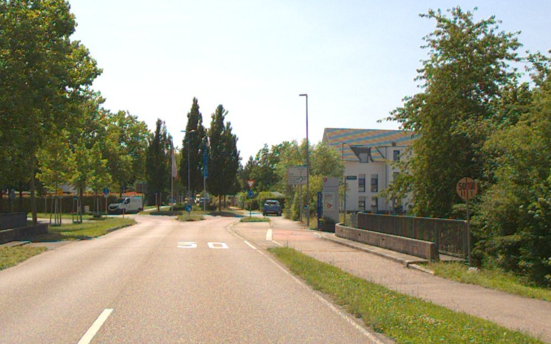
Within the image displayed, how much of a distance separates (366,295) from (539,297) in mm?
3956

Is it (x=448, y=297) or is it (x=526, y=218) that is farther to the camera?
(x=526, y=218)

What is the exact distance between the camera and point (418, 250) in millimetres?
23928

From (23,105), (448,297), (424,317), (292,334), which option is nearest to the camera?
(292,334)

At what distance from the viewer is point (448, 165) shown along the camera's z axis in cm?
3526

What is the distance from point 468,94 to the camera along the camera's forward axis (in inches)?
1341

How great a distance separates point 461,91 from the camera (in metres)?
34.3

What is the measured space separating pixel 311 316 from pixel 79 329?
10.2ft

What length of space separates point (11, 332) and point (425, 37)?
1125 inches

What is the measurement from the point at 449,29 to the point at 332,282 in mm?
21516

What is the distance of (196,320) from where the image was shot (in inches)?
443

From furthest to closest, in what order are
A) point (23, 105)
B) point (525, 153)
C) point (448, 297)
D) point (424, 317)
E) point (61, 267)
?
point (23, 105) > point (525, 153) > point (61, 267) > point (448, 297) > point (424, 317)

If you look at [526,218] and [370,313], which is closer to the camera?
[370,313]

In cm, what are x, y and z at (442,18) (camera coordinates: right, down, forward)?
(683, -599, 3865)

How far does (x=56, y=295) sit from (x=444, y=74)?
25.4 metres

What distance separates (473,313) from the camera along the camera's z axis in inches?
520

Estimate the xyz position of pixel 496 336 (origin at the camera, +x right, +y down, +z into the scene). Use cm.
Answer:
(249, 177, 1058)

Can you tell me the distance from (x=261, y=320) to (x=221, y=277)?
20.7 feet

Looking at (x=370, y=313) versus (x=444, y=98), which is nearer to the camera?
(x=370, y=313)

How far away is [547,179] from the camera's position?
20.4m

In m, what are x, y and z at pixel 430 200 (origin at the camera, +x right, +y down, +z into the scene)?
(6.20, 1.09, 37.68)

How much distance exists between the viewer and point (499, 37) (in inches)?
1447

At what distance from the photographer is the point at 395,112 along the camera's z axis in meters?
36.6
